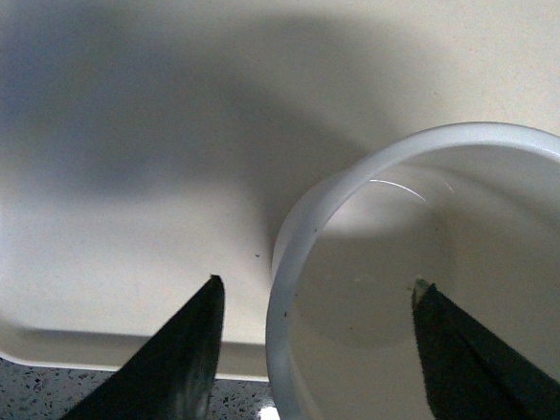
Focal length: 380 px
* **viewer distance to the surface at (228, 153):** 15.2 cm
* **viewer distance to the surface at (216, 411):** 15.3 cm
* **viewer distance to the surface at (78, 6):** 15.0 cm
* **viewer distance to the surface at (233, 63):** 15.2 cm
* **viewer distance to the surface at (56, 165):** 14.9 cm
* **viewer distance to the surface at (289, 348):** 7.6 cm
